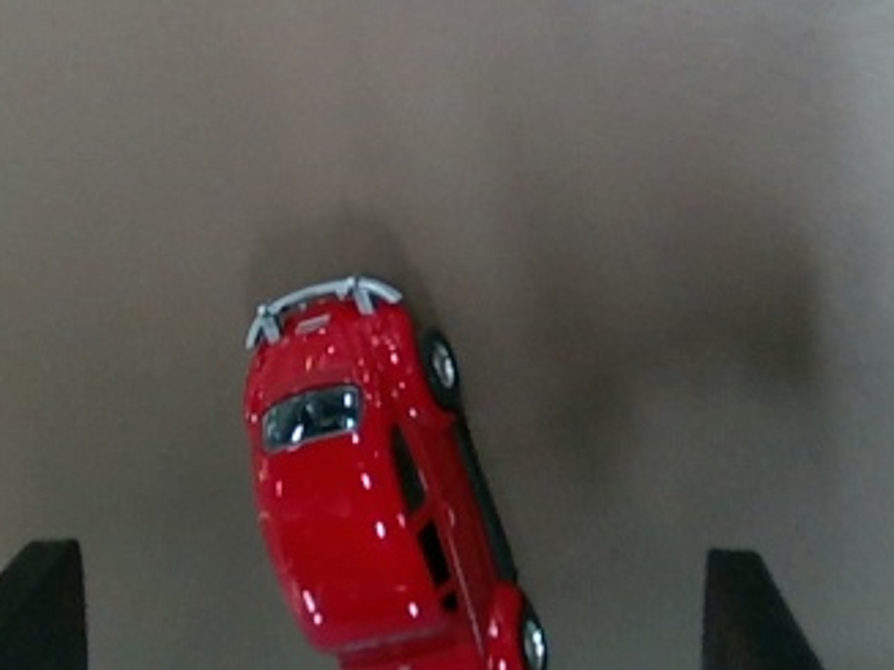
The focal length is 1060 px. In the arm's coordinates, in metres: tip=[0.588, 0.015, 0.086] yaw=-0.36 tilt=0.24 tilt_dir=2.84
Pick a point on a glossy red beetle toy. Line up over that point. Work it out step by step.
Glossy red beetle toy: at (389, 520)
Going straight down, the gripper lands at: (506, 407)
Gap right in the image: about -0.015 m
Gap up in the image: about -0.011 m
Image right, in the arm's axes = (cos(yaw), sin(yaw)) = (cos(-0.36), sin(-0.36)) = (0.936, -0.352)
Image up, in the arm's axes = (-sin(yaw), cos(yaw)) = (0.352, 0.936)
Move = gap right * image right + gap up * image up = -0.015 * (0.936, -0.352) + (-0.011) * (0.352, 0.936) = (-0.018, -0.005) m
Goal = tip + move = (0.588, 0.015) + (-0.018, -0.005) = (0.570, 0.010) m
Distance to move = sqrt((-0.018)^2 + (-0.005)^2) = 0.019 m
Already lined up (within 0.02 m)? 0.019 < 0.02, so yes
